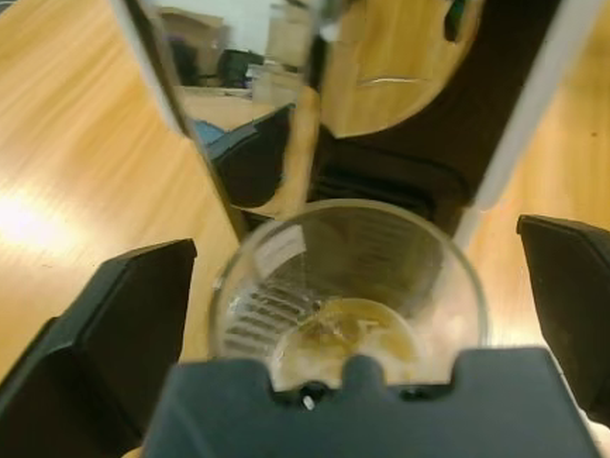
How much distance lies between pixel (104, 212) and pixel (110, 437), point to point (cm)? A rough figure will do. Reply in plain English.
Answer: The distance separating pixel (104, 212) and pixel (110, 437) is roughly 21 centimeters.
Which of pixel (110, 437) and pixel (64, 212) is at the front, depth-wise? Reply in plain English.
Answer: Between pixel (110, 437) and pixel (64, 212), the one that comes first in depth is pixel (110, 437).
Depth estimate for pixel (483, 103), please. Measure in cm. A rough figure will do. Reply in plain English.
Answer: In camera coordinates, pixel (483, 103) has a depth of 9 centimeters.
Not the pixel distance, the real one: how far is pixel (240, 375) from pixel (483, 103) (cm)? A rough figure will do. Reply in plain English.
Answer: The vector from pixel (240, 375) to pixel (483, 103) has a length of 7 centimeters.
